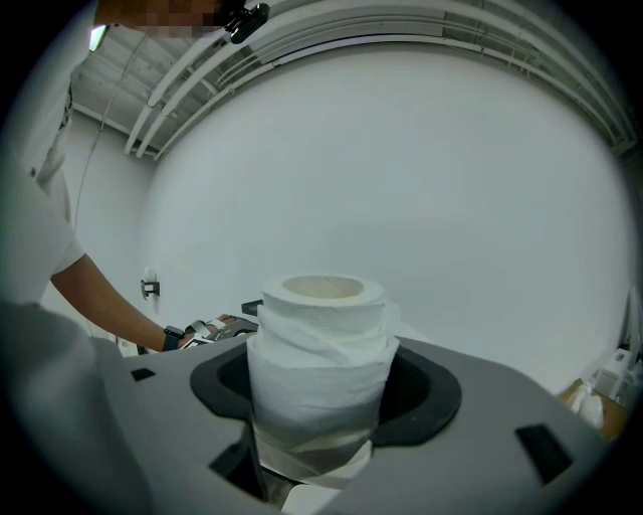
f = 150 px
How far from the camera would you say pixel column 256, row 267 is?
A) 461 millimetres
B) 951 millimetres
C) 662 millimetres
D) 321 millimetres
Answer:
A
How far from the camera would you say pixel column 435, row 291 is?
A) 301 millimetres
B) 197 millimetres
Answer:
A
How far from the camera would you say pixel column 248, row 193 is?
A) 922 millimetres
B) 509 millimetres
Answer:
B
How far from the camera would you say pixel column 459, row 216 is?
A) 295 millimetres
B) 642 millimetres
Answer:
A
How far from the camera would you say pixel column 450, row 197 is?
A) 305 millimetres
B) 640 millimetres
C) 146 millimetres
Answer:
A
